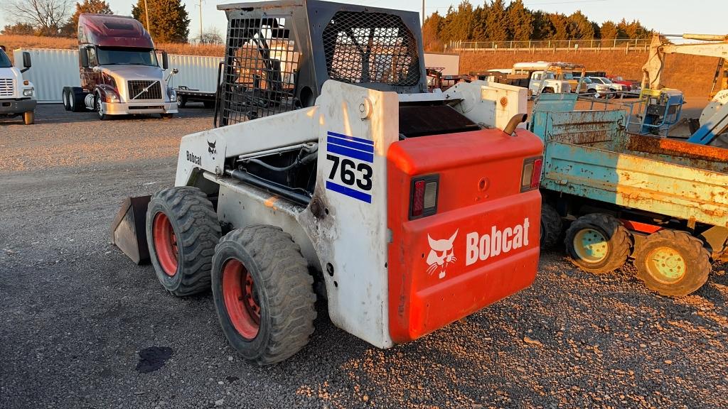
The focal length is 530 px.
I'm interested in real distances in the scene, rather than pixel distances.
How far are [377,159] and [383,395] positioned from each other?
1.38 m

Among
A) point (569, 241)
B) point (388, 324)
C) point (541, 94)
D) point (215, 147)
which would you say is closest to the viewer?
point (388, 324)

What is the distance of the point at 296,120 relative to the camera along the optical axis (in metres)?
3.11

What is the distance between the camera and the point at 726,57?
8625mm

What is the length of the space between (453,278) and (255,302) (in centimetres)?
135

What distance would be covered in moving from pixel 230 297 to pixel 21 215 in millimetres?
4440

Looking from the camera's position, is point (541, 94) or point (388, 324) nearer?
point (388, 324)

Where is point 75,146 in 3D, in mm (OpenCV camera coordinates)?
(-6301, -1266, 11656)

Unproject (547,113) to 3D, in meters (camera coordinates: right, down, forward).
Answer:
(1.87, -0.92, 5.42)

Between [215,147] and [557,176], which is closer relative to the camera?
[215,147]

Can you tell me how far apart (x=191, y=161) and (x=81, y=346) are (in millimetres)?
1590

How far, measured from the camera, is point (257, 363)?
10.4ft

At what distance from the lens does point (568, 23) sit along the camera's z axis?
69875 millimetres

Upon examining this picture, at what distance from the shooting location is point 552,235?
533 cm

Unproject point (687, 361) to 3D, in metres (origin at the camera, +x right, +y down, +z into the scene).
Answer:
(2.11, 1.02, 3.48)

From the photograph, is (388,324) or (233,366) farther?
(233,366)

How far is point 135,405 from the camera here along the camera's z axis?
9.53 feet

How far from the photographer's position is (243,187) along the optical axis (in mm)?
3664

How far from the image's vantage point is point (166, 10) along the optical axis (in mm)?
49125

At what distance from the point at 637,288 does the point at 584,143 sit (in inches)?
80.3

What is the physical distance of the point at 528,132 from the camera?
3.41 m

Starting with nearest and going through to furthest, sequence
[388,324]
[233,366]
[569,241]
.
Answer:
[388,324] < [233,366] < [569,241]

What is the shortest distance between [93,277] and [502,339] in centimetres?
342
